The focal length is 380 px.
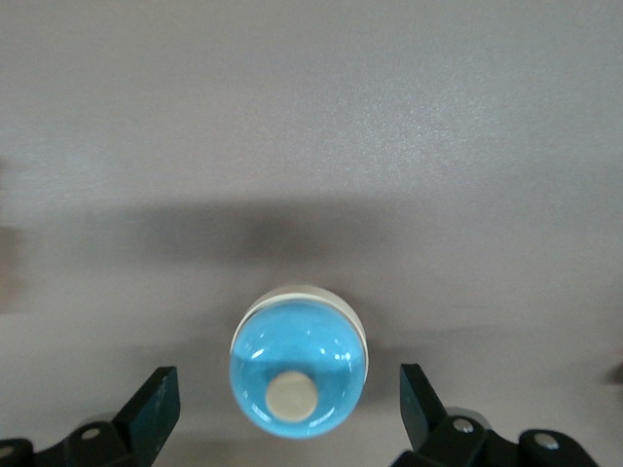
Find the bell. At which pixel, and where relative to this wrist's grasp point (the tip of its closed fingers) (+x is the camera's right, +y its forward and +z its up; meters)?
[299,374], offset (0.006, -0.025, 0.008)

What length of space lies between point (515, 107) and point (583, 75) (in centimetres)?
3.0

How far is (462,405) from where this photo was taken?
0.181 metres

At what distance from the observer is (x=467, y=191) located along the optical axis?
0.545ft

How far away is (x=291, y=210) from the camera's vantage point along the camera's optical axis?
17.1 cm

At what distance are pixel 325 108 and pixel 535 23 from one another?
0.307 feet

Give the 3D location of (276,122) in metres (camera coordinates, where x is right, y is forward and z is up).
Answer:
(-0.016, 0.166, 0.050)

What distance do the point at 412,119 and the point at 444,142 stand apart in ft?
0.057

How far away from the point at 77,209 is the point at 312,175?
0.368 ft

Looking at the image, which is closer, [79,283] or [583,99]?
[583,99]

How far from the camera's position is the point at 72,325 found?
0.605ft

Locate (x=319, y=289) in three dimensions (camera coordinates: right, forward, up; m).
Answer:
(0.003, 0.174, -0.025)

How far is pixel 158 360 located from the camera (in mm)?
185

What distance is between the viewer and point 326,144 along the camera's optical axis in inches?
6.55

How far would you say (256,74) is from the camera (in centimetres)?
16.4

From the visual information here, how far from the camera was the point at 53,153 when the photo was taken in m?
0.173

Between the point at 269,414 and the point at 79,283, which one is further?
the point at 79,283

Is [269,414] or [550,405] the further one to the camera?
[550,405]
